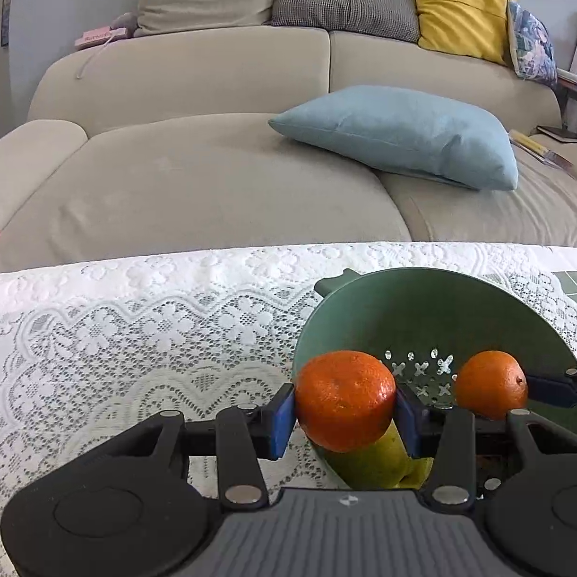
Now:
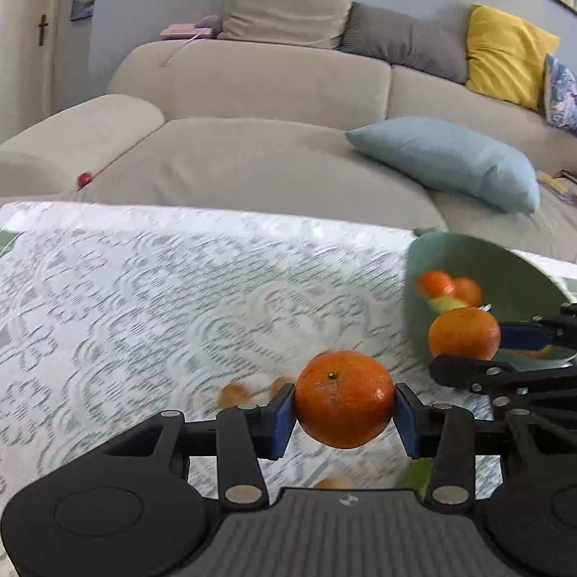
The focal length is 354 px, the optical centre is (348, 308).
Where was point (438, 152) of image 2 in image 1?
[384, 127]
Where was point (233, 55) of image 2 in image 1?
[149, 52]
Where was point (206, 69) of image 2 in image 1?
[122, 73]
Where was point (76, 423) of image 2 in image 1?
out of view
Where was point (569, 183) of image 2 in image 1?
[547, 140]
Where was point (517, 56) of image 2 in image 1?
[474, 6]
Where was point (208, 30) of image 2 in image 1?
[123, 30]
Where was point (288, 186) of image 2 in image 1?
[193, 207]
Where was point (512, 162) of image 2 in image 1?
[479, 130]
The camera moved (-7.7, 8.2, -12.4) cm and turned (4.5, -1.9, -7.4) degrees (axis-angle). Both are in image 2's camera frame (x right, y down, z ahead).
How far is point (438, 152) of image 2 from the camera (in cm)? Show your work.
Match in image 1: (384, 127)
Lens distortion: too large to triangulate
Depth by eye: about 69.2 cm
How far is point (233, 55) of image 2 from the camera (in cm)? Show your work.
Match in image 1: (149, 52)
Lens distortion: too large to triangulate
Depth by eye: about 90.7 cm
